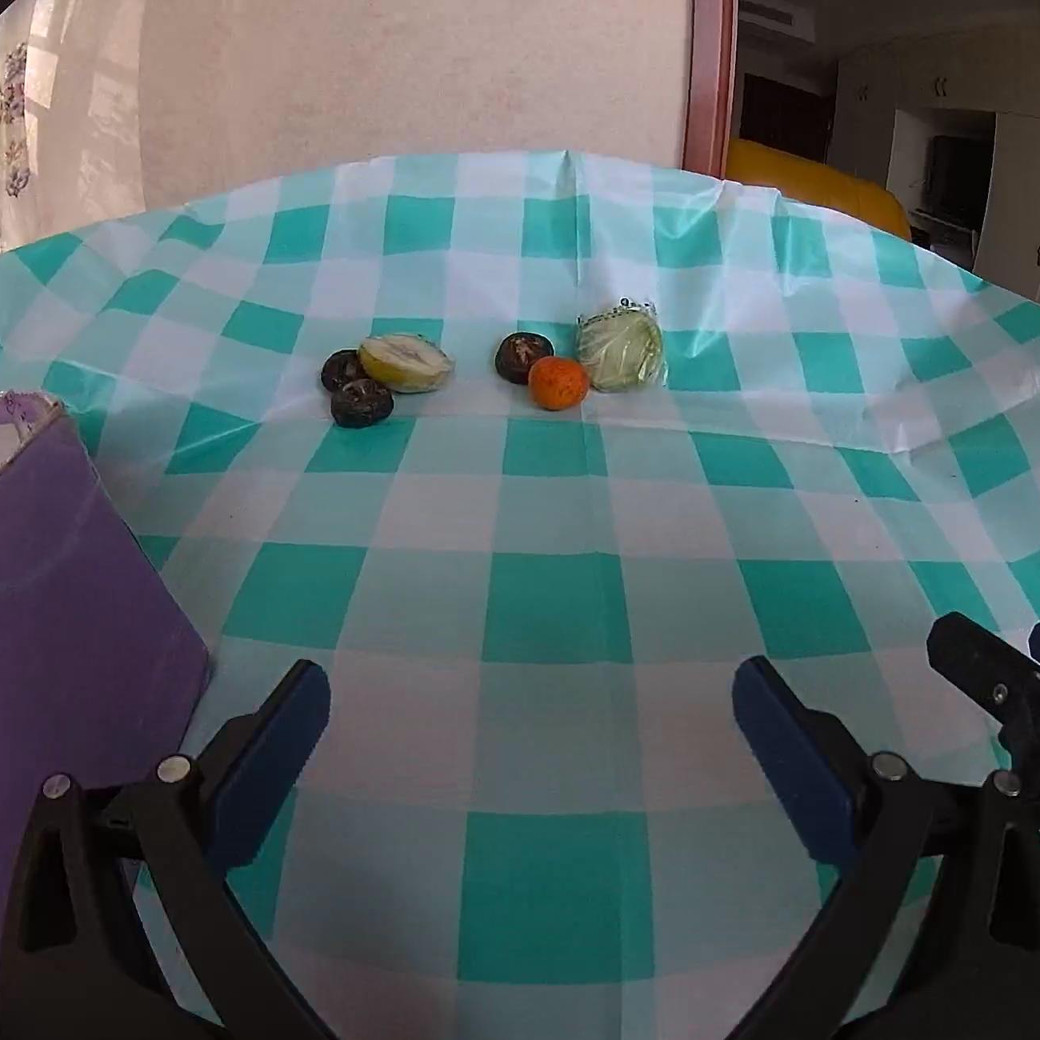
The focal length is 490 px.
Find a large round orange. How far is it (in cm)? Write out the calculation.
Pixel: (558, 381)
Edges: (529, 383), (590, 383)
Apparent size = 590 - 529 = 61 px
Actual size: about 3.8 cm
Distance = focal length * actual size / apparent size = 490 * 3.8 / 61 = 30.5 cm
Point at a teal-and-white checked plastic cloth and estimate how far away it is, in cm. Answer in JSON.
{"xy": [532, 832], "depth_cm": 13.0}
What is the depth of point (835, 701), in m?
0.16
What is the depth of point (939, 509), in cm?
25.7
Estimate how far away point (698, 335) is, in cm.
35.3
